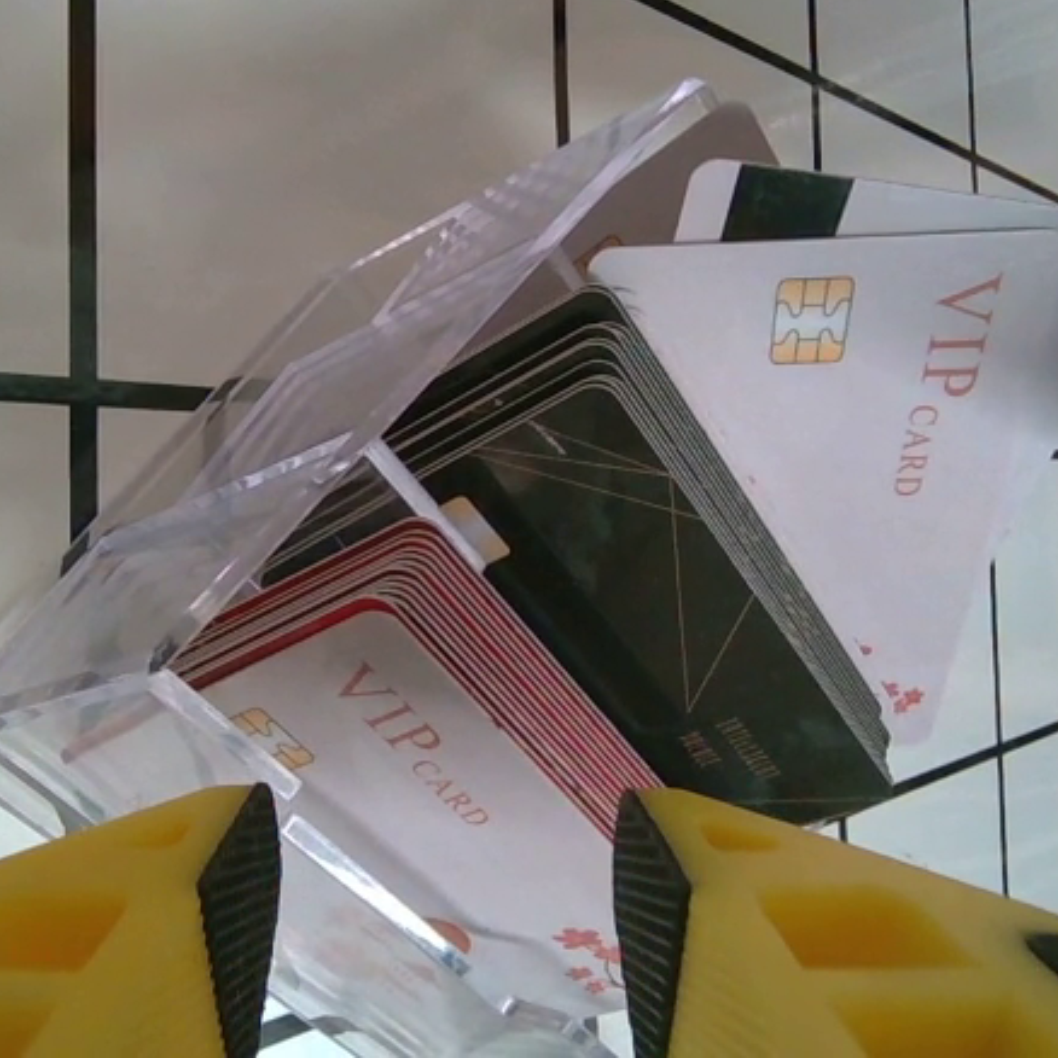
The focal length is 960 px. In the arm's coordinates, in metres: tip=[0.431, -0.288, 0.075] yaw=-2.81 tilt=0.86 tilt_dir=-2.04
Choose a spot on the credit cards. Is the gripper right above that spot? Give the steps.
Credit cards: at (873, 382)
Going straight down, the gripper lands at: (300, 784)
Offset right in the image: about 0.048 m
Offset up in the image: about 0.048 m
Image right, in the arm's axes = (cos(yaw), sin(yaw)) = (cos(-2.81), sin(-2.81)) = (-0.946, -0.326)
Image up, in the arm's axes = (-sin(yaw), cos(yaw)) = (0.326, -0.946)
Move = offset right * image right + offset up * image up = 0.048 * (-0.946, -0.326) + 0.048 * (0.326, -0.946) = (-0.030, -0.061) m
Target = tip + move = (0.431, -0.288) + (-0.030, -0.061) = (0.401, -0.349) m
Length of the move = sqrt((-0.030)^2 + (-0.061)^2) = 0.068 m
Lined up (within 0.02 m)? 0.068 >= 0.02, so no
